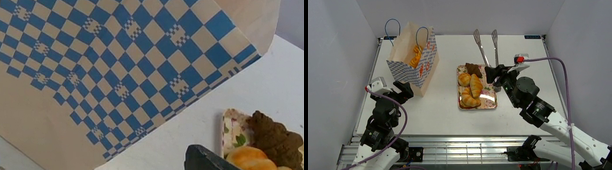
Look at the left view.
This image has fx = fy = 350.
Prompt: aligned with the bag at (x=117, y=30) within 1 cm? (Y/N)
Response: N

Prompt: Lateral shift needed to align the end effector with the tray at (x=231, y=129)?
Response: It comes to 20.8 cm right.

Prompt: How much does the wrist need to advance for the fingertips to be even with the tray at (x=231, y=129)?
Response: Around 24.2 cm forward.

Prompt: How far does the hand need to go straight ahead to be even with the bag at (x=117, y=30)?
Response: Around 10.6 cm forward.

